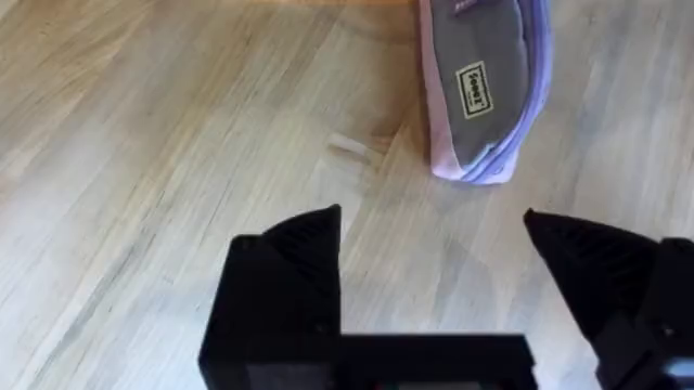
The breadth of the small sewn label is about 0.8 inches.
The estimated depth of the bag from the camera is 11.2 inches.
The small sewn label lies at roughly 11.1 inches from the camera.
